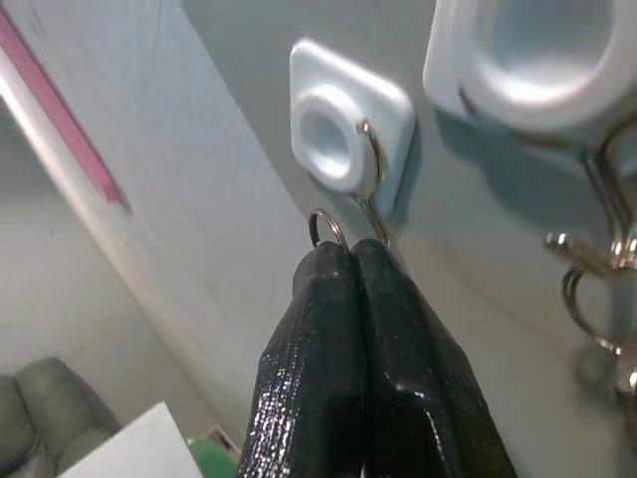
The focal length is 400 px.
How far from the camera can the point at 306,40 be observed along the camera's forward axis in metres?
0.10

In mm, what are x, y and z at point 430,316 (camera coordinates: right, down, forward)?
(20, 14, 73)

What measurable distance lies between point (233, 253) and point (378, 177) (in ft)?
0.59

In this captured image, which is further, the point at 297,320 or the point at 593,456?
the point at 593,456

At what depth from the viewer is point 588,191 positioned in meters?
0.07

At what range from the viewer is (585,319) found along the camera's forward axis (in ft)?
0.26

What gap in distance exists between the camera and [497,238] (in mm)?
86

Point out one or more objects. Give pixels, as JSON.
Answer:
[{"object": "ring", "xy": [326, 225]}]

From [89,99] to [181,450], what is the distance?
631 millimetres

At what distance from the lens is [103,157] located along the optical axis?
0.46 metres

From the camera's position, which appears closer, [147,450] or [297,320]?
[297,320]

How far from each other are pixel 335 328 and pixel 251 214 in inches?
5.80

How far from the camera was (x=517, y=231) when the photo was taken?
81mm

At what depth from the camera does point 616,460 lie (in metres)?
0.09

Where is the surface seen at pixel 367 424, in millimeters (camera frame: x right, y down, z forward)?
(8, 28, 60)

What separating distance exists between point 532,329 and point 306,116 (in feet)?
0.25

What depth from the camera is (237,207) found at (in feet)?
0.71

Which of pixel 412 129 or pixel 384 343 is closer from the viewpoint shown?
pixel 384 343
